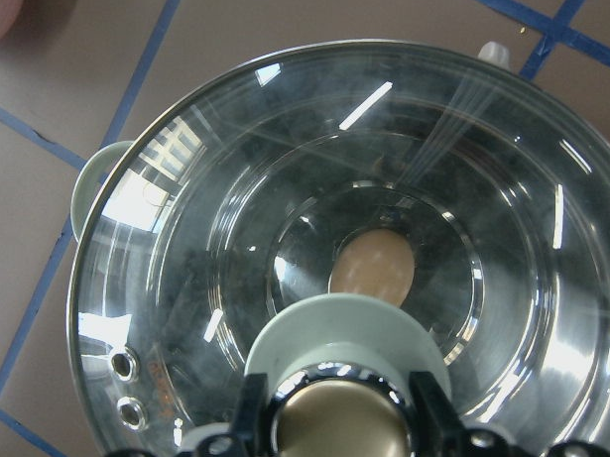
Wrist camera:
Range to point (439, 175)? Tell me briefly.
24.6 cm.

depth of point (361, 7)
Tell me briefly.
About 30.5 cm.

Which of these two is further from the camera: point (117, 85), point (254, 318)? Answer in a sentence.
I think point (117, 85).

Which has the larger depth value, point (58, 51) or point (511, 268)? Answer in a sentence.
Point (58, 51) is farther.

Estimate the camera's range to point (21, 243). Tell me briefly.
Maybe 37.7 cm.

